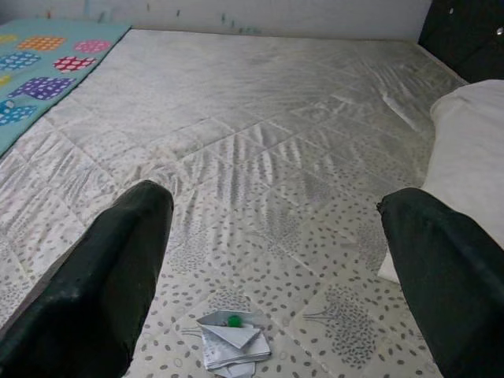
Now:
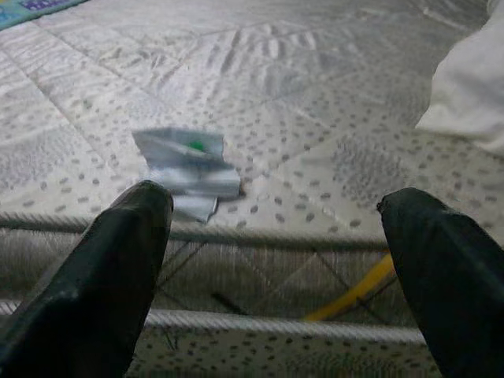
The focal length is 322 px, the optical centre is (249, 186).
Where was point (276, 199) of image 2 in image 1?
[292, 358]
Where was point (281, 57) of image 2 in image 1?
[275, 182]
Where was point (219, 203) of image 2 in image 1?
[256, 364]
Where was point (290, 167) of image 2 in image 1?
[297, 324]
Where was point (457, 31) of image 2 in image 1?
[409, 133]
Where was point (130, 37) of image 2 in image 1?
[143, 147]
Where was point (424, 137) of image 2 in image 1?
[383, 285]
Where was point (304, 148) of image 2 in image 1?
[304, 302]
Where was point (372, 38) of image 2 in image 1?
[344, 148]
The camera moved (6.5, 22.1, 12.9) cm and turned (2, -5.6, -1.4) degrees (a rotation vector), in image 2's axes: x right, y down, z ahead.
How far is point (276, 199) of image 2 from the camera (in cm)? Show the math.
In image 1: (292, 358)
Lens distortion: small
With the camera's turn undone = (292, 358) rotated by (-2, 5.6, 1.4) degrees = (321, 377)
Disparity in y = 377 − 199 = 178 px
Pixels from centre = 377 − 186 = 191 px
Depth = (focal length × move down − pixels from centre × move ahead) ÷ disparity = (322 × 22.1 − 191 × 12.9) ÷ 178 = (7116.2 − 2463.9) ÷ 178 = 4652.3 ÷ 178 = 26.1 cm
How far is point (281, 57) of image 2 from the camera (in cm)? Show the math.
In image 1: (275, 182)
Lens distortion: small
With the camera's turn undone = (275, 182) rotated by (-2, 5.6, 1.4) degrees = (307, 194)
Disparity in y = 194 − 57 = 137 px
Pixels from centre = 194 − 186 = 8 px
Depth = (focal length × move down − pixels from centre × move ahead) ÷ disparity = (322 × 22.1 − 8 × 12.9) ÷ 137 = (7116.2 − 103.2) ÷ 137 = 7013 ÷ 137 = 51.2 cm
